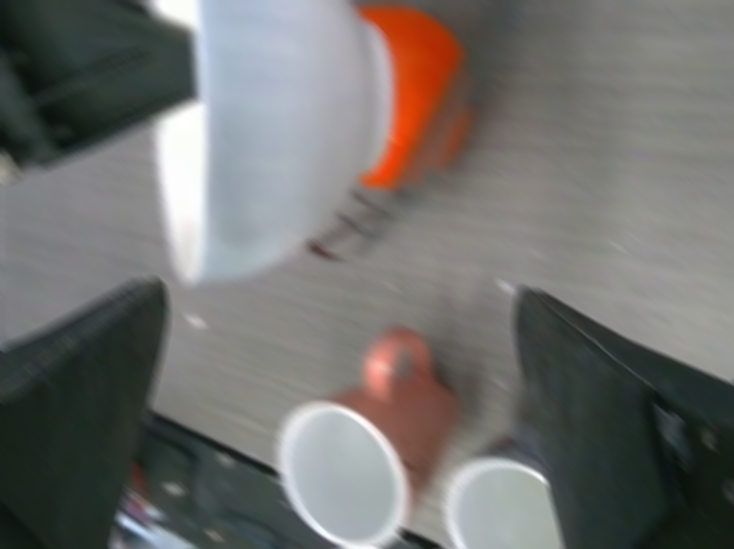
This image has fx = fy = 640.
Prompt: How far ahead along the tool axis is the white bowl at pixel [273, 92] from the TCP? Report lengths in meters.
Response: 0.056 meters.

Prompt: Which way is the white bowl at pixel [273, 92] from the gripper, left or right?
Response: Left.

